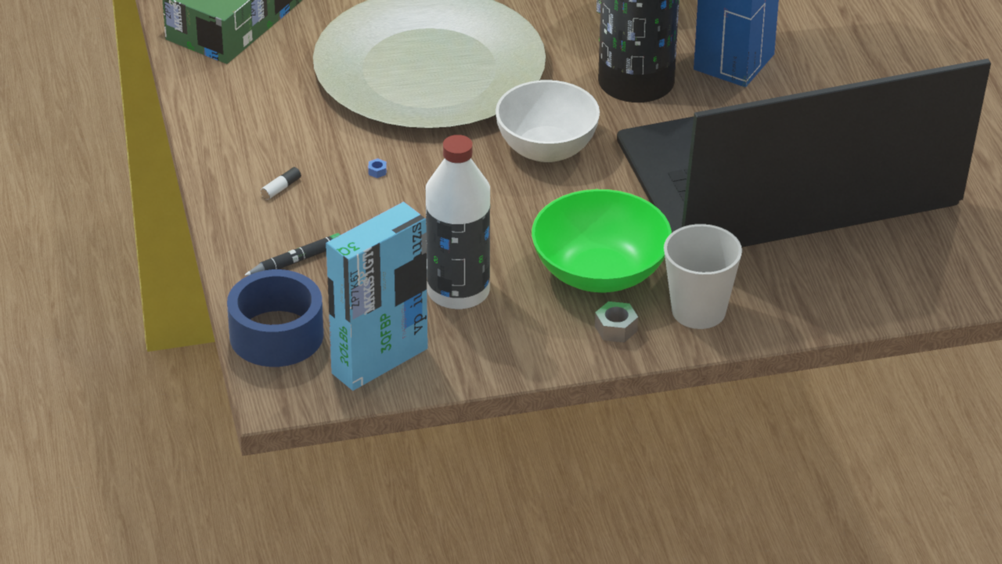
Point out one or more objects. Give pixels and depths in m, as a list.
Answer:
- laptop (816, 155): 3.122 m

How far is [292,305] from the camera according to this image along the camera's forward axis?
10.183 ft

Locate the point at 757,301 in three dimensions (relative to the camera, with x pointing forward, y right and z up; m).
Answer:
(3.128, 0.269, -0.021)

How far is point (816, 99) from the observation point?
120.49 inches

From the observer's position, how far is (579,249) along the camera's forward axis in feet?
10.445

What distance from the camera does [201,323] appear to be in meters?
4.230

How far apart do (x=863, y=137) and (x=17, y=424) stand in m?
1.491

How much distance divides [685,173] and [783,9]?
1.157 feet

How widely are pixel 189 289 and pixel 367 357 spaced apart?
121.8cm

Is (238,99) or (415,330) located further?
(238,99)

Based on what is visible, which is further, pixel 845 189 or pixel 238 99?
pixel 238 99

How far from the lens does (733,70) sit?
3.404 meters

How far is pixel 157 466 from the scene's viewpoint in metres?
4.065

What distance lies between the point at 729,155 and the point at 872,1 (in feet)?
1.773

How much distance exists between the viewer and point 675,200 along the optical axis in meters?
3.236

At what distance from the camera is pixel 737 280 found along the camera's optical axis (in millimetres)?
3153

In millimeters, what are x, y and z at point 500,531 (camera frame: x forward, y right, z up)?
(3975, -1, -332)

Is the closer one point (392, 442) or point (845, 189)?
point (845, 189)
